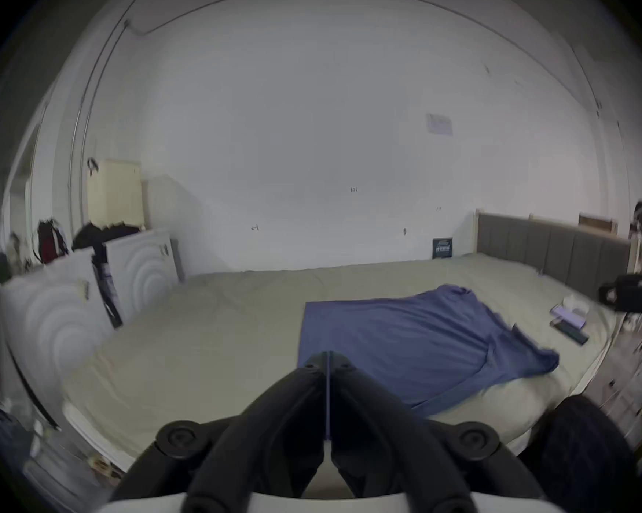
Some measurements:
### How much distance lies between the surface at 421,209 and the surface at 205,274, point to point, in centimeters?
About 148.6 centimeters

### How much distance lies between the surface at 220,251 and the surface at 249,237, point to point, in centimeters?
About 24.1 centimeters

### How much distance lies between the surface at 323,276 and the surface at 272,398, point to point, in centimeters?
About 99.9 centimeters

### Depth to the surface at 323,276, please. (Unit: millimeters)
About 1062 millimeters

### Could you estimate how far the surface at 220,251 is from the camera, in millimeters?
About 1325 millimeters

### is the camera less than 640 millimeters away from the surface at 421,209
No

